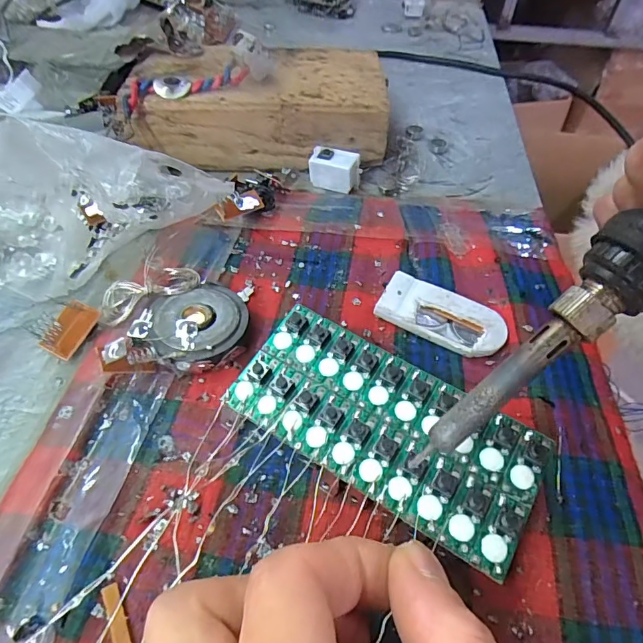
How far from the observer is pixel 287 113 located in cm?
23.5

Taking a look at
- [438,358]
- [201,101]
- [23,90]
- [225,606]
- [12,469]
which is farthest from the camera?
[23,90]

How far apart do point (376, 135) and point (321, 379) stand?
0.516ft

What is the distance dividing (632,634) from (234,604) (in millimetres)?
105

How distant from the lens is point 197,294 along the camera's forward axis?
0.590 ft

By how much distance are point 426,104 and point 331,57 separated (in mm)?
91

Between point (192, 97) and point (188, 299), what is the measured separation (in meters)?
0.120

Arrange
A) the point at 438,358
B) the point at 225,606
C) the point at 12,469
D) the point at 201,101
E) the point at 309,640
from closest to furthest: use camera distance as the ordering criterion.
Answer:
the point at 309,640
the point at 225,606
the point at 12,469
the point at 438,358
the point at 201,101

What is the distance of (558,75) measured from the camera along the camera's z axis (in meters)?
1.495

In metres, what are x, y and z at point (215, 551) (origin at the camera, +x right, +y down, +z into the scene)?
(-0.031, 0.066, 0.131)

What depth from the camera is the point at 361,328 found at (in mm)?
185

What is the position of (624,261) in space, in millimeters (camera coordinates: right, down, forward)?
(67, -13, 101)

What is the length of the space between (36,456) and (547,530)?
0.525ft

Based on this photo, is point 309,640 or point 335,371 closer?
point 309,640

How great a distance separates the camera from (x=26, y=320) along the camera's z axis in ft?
0.614

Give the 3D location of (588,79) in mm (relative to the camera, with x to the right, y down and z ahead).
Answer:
(859, -778, 1453)

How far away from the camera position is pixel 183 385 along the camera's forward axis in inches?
6.51

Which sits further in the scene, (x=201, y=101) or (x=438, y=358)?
(x=201, y=101)

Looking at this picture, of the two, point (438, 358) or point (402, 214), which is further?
point (402, 214)

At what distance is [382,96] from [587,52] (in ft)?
4.984

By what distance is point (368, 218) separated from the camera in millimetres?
231

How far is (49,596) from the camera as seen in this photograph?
0.399 ft

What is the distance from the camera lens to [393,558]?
10.7cm
